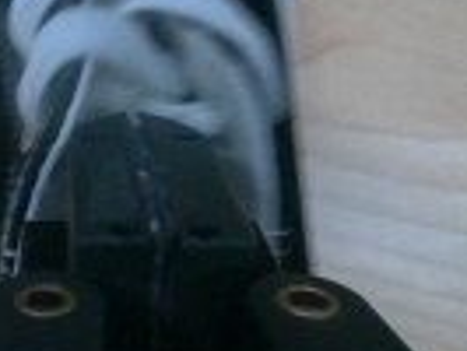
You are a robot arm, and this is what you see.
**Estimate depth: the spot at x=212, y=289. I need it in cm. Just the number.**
8.2

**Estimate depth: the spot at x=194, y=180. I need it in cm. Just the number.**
9.5

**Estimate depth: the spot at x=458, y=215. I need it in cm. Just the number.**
20.6

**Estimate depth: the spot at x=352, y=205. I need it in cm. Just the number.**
20.1

